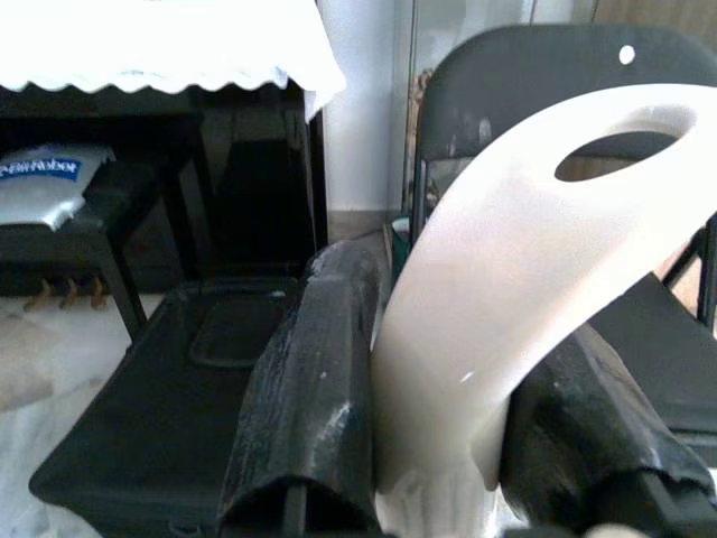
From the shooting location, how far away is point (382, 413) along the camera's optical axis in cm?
6.6

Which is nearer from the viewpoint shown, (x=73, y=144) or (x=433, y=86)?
(x=433, y=86)

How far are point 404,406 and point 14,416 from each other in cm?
116.7

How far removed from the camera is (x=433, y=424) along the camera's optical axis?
0.061 meters

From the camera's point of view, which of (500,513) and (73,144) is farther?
(73,144)

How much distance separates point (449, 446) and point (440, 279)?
0.023 m

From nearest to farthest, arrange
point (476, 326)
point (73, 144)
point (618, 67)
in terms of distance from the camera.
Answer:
point (476, 326) → point (618, 67) → point (73, 144)

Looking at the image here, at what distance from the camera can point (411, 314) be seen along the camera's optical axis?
6.3cm

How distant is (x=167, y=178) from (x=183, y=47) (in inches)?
13.74

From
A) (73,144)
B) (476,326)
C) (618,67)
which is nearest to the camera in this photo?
(476,326)

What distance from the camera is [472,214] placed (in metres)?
0.062

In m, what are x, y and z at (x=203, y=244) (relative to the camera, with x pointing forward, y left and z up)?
(1.088, 0.390, 0.050)

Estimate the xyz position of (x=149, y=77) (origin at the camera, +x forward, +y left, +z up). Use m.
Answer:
(0.643, 0.310, 0.270)

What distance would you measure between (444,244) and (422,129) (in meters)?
0.587

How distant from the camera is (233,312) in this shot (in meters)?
0.868

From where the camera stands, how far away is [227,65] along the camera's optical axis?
641mm

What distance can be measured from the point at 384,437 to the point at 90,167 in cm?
89.9

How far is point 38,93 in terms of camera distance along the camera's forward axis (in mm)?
658

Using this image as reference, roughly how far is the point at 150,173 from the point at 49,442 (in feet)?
1.857

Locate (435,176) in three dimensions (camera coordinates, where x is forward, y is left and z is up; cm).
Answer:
(66.3, -10.5, 13.1)

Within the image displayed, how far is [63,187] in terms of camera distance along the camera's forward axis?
0.736 meters

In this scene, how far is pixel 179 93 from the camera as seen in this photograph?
661 mm
